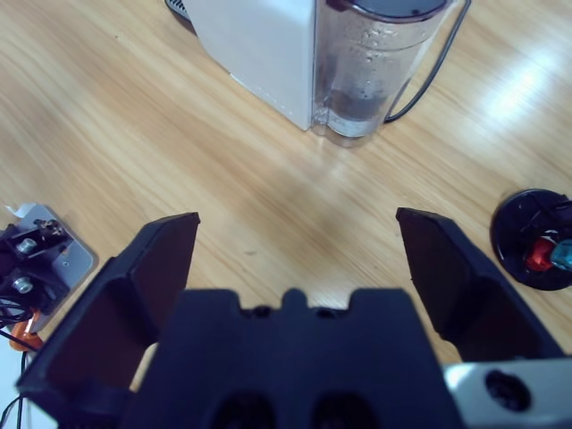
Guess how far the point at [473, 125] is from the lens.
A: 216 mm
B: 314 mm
B: 314 mm
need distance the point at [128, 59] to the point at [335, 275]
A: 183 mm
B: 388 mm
B: 388 mm
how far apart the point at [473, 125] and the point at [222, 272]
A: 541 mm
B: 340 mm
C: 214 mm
B: 340 mm
